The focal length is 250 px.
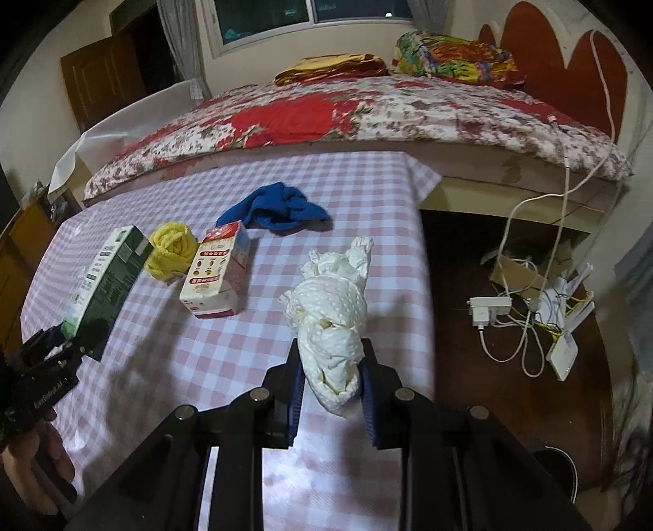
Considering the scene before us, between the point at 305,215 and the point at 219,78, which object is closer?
the point at 305,215

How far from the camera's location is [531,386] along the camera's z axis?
485mm

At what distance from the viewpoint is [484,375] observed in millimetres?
543

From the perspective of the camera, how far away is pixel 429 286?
0.771 ft

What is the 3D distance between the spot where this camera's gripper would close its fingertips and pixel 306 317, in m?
0.031

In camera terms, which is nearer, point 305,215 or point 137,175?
point 305,215

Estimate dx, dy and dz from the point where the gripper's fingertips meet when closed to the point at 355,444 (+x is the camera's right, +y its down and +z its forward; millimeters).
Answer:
(17, 78, 19)

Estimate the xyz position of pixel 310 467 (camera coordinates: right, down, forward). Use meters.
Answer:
(-0.013, 0.132, 0.141)

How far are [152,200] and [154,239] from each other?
13.85 inches

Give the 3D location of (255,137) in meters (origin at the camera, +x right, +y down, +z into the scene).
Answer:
(-0.162, -0.313, 0.468)

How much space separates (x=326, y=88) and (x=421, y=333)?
787 mm

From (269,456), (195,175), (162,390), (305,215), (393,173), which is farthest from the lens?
(195,175)

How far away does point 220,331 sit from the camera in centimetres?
22.8

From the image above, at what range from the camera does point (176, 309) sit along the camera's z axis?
0.837 ft

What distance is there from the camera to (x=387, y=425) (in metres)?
0.067

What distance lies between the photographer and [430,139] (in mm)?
404

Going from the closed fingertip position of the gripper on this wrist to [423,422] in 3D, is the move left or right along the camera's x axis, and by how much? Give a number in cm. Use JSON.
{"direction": "right", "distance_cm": 2.6}

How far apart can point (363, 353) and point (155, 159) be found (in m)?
0.745

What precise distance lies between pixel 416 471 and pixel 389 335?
0.157m

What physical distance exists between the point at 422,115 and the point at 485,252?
60.6cm

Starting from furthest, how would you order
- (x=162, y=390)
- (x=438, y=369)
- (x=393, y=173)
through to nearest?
(x=438, y=369) → (x=393, y=173) → (x=162, y=390)

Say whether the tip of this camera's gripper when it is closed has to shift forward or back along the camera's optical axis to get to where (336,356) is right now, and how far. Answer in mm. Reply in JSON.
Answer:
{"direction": "back", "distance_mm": 40}

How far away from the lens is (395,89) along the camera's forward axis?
0.520m

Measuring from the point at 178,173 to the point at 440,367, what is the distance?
0.872m

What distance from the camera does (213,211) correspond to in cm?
37.9

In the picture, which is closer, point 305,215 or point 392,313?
point 392,313

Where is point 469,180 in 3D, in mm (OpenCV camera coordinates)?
(316, -226, 471)
